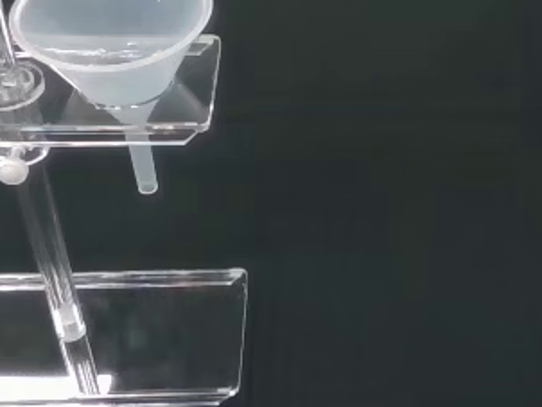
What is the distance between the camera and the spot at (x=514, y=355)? ~62.7 cm.
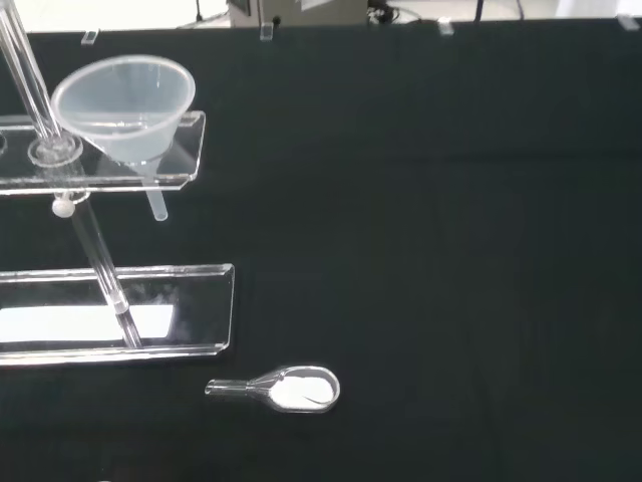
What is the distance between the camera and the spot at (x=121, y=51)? ~88.0 cm.
